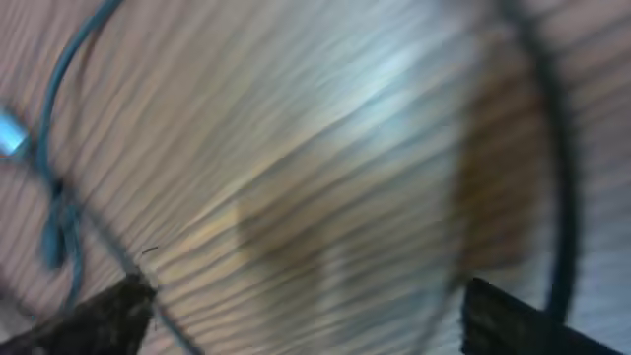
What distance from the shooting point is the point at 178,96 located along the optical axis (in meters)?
0.128

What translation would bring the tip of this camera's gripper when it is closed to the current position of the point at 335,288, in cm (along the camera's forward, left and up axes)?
(3.0, -0.9, -0.9)

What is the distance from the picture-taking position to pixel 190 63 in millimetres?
122

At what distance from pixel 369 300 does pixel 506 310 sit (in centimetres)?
5.5

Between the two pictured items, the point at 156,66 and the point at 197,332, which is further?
the point at 197,332

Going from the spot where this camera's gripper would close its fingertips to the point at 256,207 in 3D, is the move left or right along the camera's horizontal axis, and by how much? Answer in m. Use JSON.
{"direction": "left", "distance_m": 0.022}

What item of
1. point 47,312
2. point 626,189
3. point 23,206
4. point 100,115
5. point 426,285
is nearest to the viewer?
point 626,189

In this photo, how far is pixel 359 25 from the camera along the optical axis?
98mm

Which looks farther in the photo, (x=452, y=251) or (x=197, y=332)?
(x=197, y=332)

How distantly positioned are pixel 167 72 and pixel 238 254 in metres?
0.081

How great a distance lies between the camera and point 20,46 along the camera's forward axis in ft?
0.508

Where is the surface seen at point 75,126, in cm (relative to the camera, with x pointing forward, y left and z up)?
(15.5, 11.6, 2.4)

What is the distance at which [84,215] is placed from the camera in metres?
0.170

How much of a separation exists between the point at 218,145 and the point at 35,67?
0.110 m

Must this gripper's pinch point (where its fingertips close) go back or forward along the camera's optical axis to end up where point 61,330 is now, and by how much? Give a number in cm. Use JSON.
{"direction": "back", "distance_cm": 3.4}

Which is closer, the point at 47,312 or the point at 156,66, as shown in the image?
the point at 156,66

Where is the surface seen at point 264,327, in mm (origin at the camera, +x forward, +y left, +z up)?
(143, 22, -68)

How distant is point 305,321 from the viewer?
0.440 feet

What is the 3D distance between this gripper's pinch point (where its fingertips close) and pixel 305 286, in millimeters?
36

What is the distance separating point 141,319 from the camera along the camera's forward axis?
83 millimetres

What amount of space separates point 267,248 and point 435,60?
9.2 centimetres

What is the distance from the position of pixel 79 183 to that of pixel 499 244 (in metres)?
0.192

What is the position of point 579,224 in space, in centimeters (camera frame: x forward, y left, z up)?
(9.0, -7.6, -1.4)

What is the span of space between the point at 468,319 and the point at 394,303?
0.030m

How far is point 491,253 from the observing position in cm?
10.0

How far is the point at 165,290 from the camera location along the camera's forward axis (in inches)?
6.35

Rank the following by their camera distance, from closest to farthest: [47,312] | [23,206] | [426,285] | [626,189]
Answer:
[626,189], [426,285], [23,206], [47,312]
